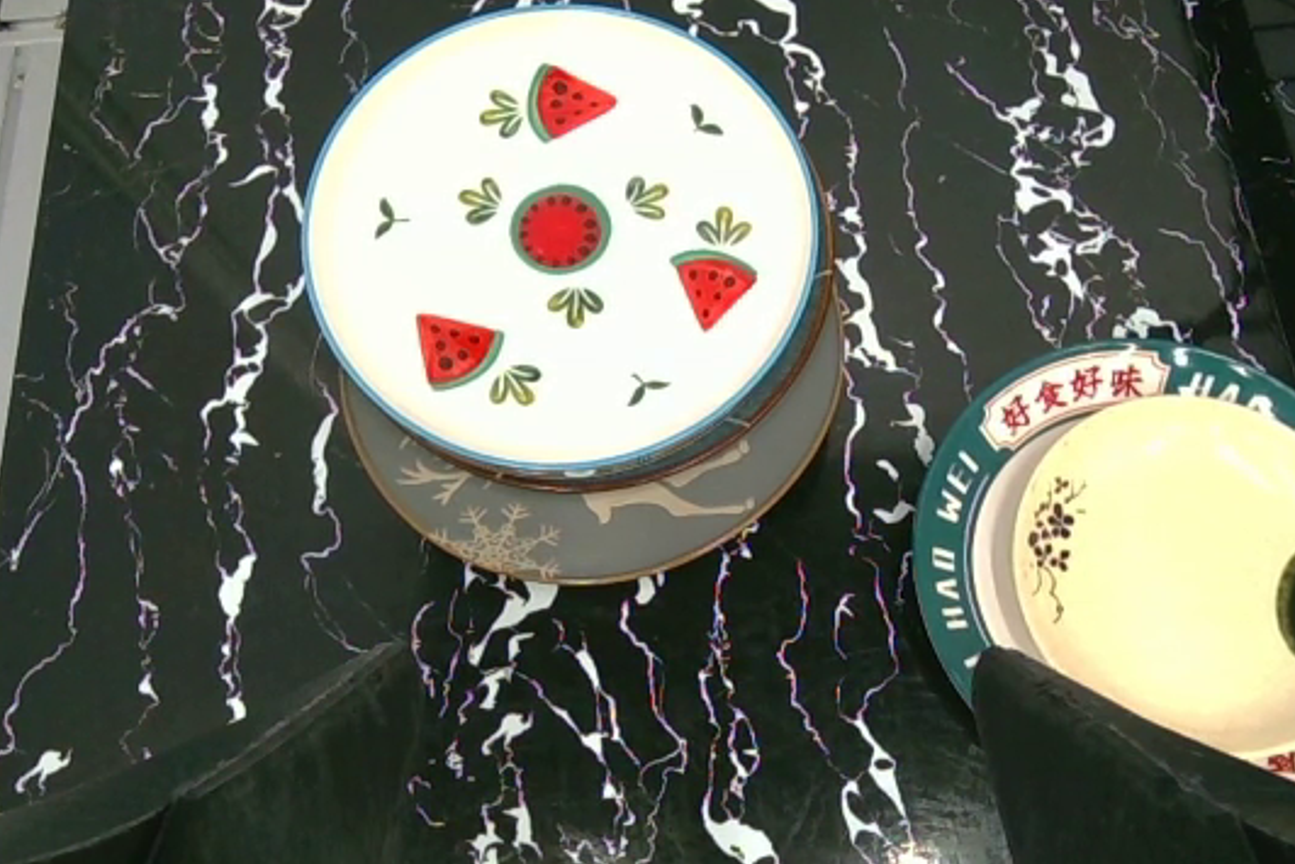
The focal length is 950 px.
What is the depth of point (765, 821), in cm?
37.2
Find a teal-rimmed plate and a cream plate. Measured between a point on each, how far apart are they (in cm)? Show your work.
Teal-rimmed plate: pixel (996, 444), depth ≈ 40.2 cm
Cream plate: pixel (563, 232), depth ≈ 39.2 cm
Offset in the image plane ≈ 20.2 cm
Depth offset = 40.2 − 39.2 = 1.0 cm
Distance = √(offset in the image plane² + depth offset²) = √(20.2² + 1.0²) = 20.2 cm
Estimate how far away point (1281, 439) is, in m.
0.392
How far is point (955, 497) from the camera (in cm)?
39.3
